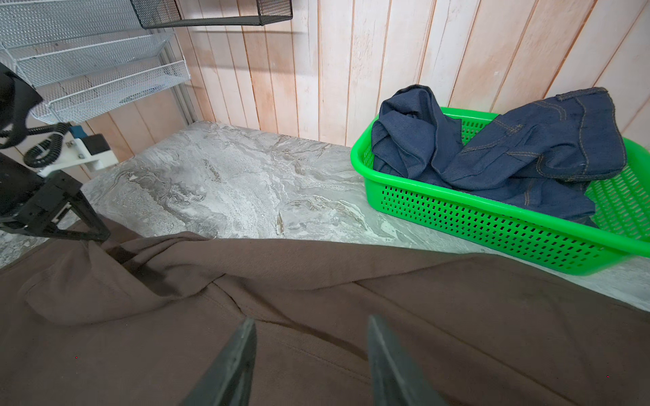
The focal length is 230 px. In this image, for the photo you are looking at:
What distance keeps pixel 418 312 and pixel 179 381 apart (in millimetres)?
281

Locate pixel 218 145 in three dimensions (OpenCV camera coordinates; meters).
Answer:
(-0.251, -0.139, 0.627)

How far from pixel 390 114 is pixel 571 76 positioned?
0.288 m

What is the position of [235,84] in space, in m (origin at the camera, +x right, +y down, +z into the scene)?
(-0.214, -0.310, 0.658)

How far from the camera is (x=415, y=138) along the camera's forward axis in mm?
363

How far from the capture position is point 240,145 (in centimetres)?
61.8

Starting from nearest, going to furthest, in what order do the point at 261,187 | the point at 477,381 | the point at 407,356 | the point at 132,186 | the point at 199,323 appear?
the point at 407,356 < the point at 477,381 < the point at 199,323 < the point at 261,187 < the point at 132,186

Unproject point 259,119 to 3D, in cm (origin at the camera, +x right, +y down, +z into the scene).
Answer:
(-15.1, -22.5, 68.7)

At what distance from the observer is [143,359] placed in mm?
263

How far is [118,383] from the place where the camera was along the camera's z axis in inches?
9.77

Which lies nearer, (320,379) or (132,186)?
(320,379)

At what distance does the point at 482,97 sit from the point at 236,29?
0.568 meters

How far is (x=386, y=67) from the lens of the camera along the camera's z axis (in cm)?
47.0

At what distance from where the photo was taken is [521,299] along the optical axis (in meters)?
0.279

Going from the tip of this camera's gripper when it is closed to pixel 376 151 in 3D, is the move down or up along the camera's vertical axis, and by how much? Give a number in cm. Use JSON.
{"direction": "up", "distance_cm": 13.1}

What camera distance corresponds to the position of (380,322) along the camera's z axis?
0.086 m

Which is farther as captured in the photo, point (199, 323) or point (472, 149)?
point (472, 149)

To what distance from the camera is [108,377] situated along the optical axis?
9.96 inches

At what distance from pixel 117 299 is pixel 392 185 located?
0.388 meters

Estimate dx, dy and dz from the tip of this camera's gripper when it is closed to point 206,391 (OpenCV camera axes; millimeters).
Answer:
(-26, -3, -35)

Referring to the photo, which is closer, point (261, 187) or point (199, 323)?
point (199, 323)

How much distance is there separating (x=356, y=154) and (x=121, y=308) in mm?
380

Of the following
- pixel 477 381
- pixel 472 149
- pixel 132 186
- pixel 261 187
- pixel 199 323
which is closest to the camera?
pixel 477 381

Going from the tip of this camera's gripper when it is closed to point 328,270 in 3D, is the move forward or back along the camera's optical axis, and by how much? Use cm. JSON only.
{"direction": "forward", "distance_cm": 22.1}

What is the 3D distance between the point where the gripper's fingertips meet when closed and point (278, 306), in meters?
0.222

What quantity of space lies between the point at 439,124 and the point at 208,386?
1.450ft

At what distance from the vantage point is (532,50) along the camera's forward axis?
36.7 centimetres
